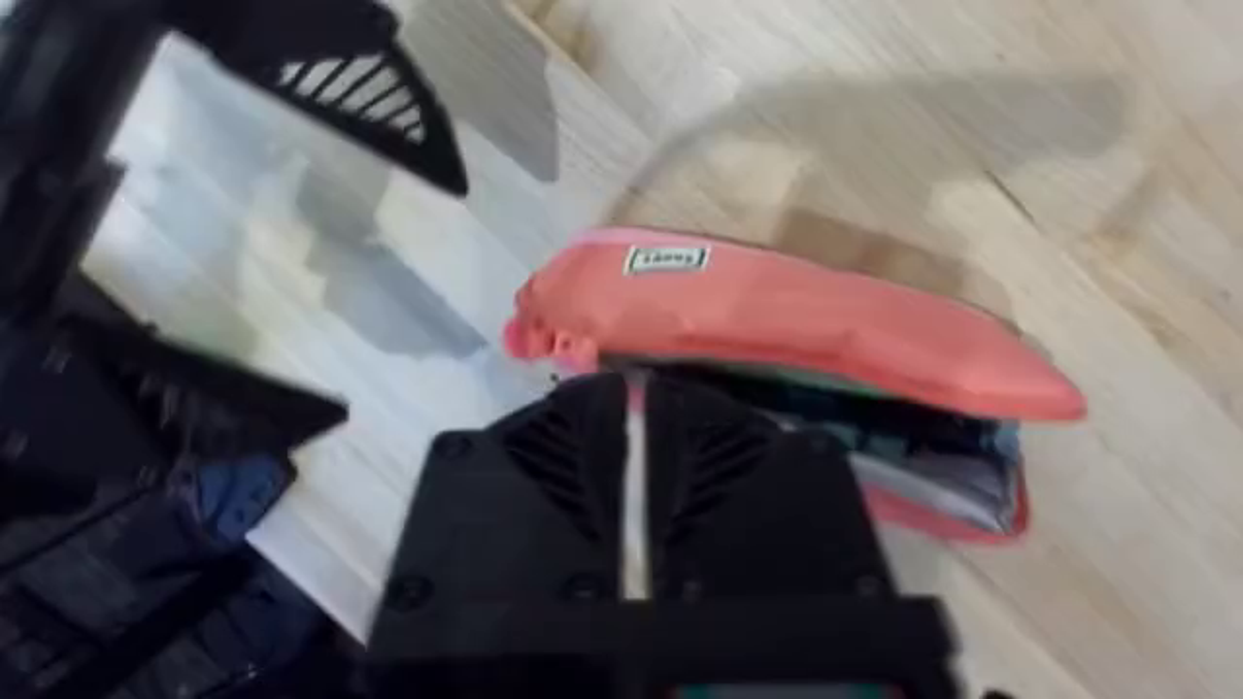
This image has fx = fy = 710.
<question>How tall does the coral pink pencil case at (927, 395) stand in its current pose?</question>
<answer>3.8 inches</answer>
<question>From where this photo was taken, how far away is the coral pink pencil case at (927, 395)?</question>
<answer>10.2 inches</answer>
